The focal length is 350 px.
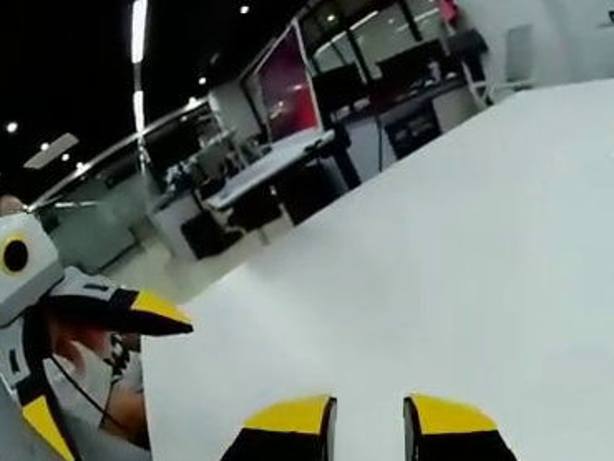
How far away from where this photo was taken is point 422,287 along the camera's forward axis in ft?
0.958

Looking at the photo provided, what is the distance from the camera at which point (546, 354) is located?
163 mm

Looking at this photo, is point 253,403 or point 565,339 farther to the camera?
point 253,403

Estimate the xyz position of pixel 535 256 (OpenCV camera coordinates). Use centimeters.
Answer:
(18.6, 2.3, 24.5)

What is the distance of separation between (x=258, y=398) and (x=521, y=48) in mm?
2344

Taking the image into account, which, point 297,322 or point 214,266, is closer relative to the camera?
point 297,322

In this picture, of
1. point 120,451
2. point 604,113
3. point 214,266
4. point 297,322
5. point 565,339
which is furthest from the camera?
point 214,266

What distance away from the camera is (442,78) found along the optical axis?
229.6 cm

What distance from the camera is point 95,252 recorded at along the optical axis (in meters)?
4.450

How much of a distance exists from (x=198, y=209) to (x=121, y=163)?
1956mm

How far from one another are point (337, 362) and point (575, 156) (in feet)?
1.304

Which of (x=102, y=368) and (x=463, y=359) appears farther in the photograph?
(x=102, y=368)

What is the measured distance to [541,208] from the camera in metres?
0.300

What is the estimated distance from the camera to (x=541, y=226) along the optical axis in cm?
27.3

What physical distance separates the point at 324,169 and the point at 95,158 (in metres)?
4.021

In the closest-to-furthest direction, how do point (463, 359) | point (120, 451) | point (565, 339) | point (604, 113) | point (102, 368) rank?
1. point (565, 339)
2. point (463, 359)
3. point (120, 451)
4. point (604, 113)
5. point (102, 368)

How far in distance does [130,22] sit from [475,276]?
3.817m

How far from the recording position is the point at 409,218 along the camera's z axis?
1.432 ft

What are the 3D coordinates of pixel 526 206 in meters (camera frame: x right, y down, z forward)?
(0.231, -0.025, 0.319)

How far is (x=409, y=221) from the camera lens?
42.8 cm

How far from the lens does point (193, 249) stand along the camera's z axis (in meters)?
3.792

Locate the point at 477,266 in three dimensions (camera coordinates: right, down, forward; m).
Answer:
(0.146, 0.032, 0.277)

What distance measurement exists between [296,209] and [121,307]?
262.6cm
